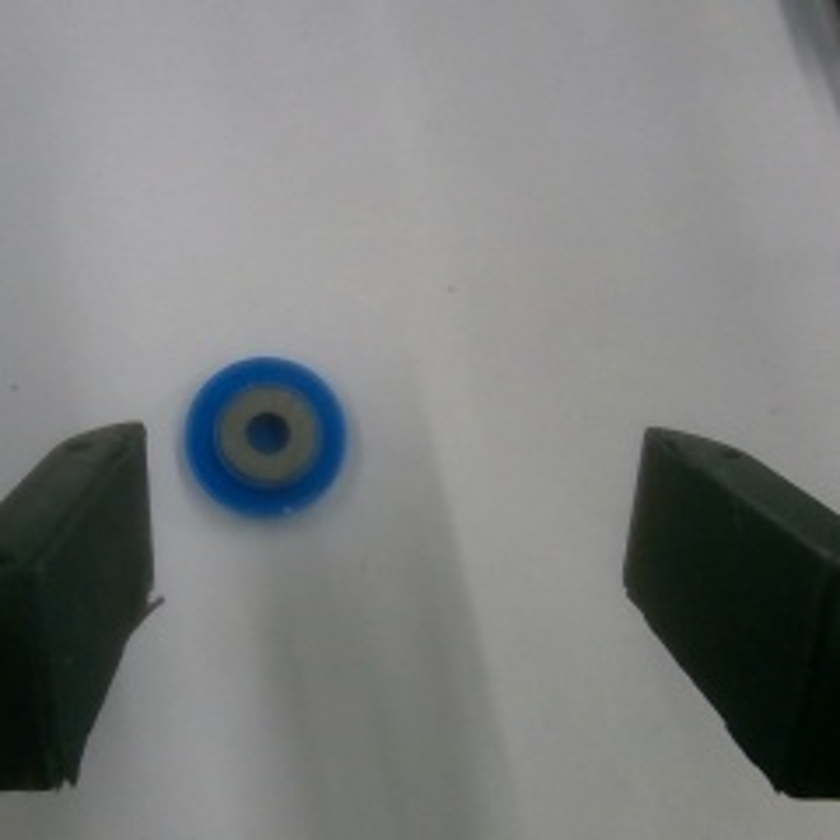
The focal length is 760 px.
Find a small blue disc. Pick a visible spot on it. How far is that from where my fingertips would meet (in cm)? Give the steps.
Where the fingertips would meet: pixel (380, 464), depth ≈ 11.2 cm
Small blue disc: pixel (267, 428), depth ≈ 14.4 cm
Forward = object depth − fingertip depth = 14.4 − 11.2 = 3.2 cm
Right of the fingertips ≈ -1.9 cm
Down from the fingertips ≈ -0.5 cm
Straight-line distance = √(forward² + right² + down²) = √(3.2² + (-1.9)² + (-0.5)²) = 3.8 cm
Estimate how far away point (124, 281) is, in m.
0.149
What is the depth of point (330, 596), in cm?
14.1
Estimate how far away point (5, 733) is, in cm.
6.8
